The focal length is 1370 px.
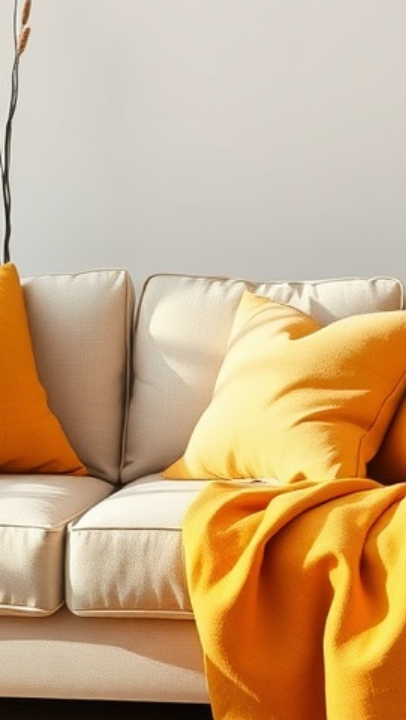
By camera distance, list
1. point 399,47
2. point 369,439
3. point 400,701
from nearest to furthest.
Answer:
point 400,701
point 369,439
point 399,47

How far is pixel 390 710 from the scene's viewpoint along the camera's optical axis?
2.28 m

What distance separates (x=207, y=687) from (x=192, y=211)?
172cm

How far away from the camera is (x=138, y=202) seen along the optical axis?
4011 mm

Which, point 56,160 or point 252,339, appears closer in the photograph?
point 252,339

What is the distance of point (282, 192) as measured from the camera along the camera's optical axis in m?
3.94

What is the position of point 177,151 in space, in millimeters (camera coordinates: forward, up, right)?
(3979, 609, -76)

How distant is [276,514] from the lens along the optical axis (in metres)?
2.50

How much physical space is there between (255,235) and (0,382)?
112 cm

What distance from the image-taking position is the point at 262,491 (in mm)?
2631

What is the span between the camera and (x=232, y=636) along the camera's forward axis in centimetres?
242

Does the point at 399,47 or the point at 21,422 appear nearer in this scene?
the point at 21,422

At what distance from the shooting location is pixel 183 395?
3253 millimetres

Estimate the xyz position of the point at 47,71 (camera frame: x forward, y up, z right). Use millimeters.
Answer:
(4026, 856, -463)

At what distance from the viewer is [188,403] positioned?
128 inches

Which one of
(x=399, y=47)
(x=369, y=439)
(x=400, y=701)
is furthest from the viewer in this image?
(x=399, y=47)

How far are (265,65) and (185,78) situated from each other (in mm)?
241

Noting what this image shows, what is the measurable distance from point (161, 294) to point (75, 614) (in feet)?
3.18

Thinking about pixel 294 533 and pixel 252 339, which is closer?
pixel 294 533

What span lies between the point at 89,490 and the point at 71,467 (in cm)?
16

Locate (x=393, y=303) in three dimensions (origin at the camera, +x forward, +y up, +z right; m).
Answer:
(3.25, 0.14, 0.45)

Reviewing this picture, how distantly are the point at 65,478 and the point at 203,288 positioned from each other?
589 millimetres

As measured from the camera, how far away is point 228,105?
3943 millimetres
